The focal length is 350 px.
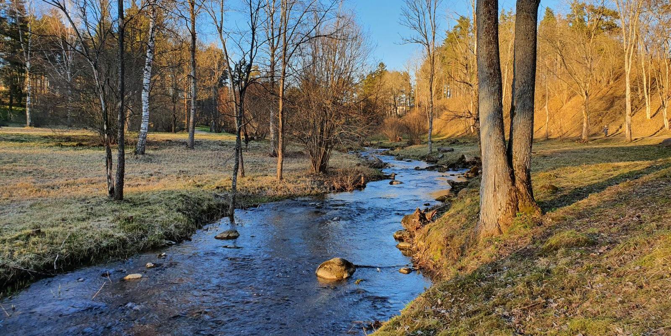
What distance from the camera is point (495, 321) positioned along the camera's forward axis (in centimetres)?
353

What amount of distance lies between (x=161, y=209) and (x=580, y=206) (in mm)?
9261

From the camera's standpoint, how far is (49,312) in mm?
4965

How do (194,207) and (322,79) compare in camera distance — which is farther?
(322,79)

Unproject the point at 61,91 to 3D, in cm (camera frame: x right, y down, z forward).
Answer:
(-1944, -539, 2506)

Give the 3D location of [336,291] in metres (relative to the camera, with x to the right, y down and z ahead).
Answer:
(0.01, 1.99, 5.71)

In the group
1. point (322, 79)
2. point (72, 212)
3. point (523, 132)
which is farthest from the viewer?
point (322, 79)

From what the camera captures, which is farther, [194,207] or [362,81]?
[362,81]

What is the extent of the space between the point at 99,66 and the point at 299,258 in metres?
10.2

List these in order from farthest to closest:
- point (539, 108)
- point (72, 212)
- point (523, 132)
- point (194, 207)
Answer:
1. point (539, 108)
2. point (194, 207)
3. point (72, 212)
4. point (523, 132)

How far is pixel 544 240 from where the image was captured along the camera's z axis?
518 centimetres

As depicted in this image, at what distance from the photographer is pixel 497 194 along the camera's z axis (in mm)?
6004

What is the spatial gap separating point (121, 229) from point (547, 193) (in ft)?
30.8

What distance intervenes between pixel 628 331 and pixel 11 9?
5189cm

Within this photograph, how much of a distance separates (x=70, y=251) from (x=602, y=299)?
811 cm

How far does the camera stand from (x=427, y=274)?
6363mm

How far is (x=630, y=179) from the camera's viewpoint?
793 centimetres

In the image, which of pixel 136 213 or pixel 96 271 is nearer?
pixel 96 271

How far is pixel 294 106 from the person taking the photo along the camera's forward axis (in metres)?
15.1

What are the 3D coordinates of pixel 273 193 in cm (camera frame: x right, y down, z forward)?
(-224, 93, 1271)

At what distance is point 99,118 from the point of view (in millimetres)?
18344

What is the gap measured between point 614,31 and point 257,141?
112 feet

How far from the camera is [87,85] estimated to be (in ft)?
57.3
